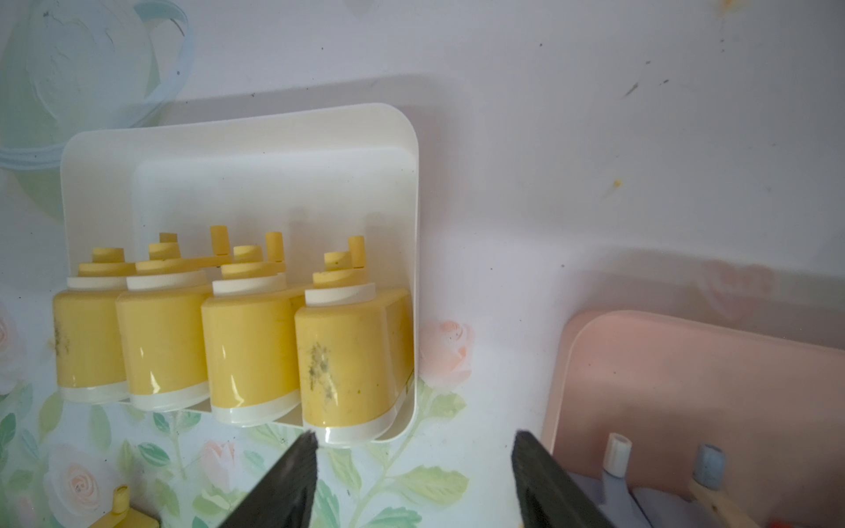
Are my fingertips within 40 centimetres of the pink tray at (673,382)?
yes
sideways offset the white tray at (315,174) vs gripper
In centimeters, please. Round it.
8 to the left
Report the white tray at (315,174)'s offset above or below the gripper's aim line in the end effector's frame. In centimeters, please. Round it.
5 up
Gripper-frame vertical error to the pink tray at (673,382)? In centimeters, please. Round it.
5 down
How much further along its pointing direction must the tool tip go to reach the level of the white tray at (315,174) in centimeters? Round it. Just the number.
16
